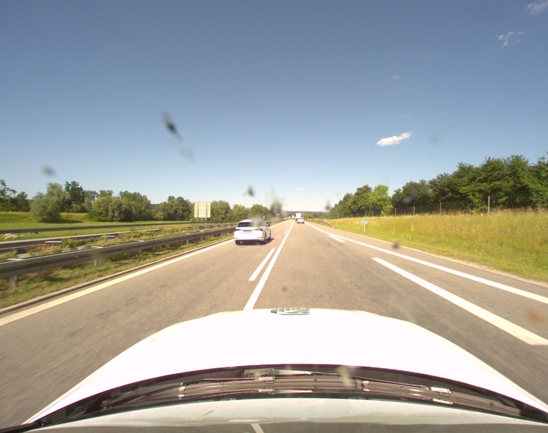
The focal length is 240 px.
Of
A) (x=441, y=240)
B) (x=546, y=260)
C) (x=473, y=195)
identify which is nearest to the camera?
(x=546, y=260)

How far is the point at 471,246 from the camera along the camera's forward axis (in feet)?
38.4

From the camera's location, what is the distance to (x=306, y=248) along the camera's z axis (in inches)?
466

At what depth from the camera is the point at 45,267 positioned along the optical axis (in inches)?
222

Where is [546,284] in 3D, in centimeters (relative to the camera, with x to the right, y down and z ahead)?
(604, 148, 504)

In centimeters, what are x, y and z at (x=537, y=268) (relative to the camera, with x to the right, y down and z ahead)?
(825, 160, 714)

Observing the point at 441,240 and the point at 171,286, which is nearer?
the point at 171,286

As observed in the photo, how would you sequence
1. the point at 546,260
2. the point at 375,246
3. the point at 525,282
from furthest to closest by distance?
the point at 375,246, the point at 546,260, the point at 525,282

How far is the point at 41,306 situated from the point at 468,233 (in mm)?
17869

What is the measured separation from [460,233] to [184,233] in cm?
1599

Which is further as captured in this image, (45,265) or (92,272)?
(92,272)

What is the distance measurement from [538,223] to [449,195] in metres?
43.0

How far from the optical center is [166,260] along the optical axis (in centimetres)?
927

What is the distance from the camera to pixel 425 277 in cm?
578

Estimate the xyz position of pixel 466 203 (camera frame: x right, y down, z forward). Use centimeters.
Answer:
(3636, -247, 4394)

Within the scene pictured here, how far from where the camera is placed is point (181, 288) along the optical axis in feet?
18.3

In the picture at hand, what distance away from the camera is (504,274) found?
6.01 meters

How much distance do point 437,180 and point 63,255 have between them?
6523cm

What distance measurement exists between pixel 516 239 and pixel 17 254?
17146mm

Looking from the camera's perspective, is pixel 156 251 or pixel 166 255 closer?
pixel 166 255

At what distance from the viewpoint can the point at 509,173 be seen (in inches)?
1455

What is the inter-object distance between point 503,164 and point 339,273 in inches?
1950

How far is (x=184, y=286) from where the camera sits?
18.4 feet
